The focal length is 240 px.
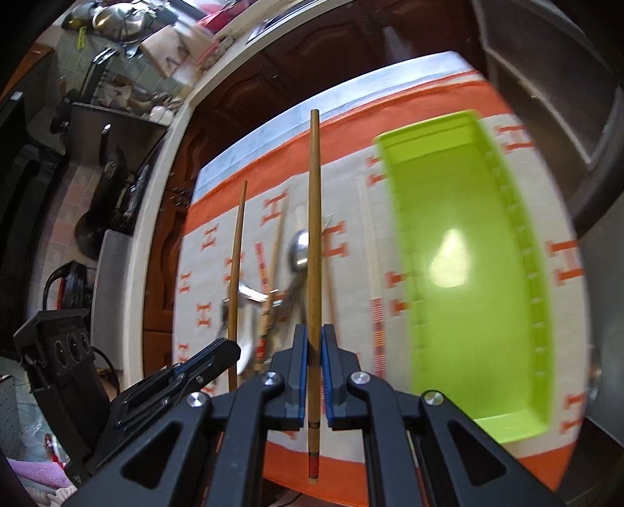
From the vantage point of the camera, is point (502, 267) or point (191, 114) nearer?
point (502, 267)

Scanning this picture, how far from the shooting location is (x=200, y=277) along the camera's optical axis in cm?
42.6

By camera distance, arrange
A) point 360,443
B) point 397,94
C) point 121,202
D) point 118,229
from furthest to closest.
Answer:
point 121,202, point 118,229, point 397,94, point 360,443

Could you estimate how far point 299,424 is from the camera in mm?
63

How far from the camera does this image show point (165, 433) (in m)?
0.046

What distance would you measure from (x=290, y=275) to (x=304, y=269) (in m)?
0.032

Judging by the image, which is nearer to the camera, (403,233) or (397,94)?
(403,233)

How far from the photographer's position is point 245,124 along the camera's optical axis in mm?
868

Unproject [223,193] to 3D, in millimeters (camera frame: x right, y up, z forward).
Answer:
(-181, 125, 459)

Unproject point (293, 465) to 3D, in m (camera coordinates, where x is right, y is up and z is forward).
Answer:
(-0.024, -0.267, 0.214)

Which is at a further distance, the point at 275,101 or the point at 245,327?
the point at 275,101

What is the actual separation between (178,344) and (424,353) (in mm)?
467

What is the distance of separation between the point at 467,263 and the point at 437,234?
4.2 centimetres

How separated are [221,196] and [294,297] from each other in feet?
0.966

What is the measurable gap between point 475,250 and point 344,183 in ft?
0.580

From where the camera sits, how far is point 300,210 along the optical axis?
322 millimetres

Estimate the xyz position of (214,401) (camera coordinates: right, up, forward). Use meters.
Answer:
(-0.035, -0.052, 0.067)

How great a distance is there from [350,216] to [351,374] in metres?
0.218

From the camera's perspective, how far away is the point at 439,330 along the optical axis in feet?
0.610

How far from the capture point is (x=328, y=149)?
327 mm

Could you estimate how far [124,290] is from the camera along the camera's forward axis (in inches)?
18.63

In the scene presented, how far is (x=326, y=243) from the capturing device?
0.930 ft

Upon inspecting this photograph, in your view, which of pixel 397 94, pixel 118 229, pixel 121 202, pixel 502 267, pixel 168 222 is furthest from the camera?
pixel 121 202
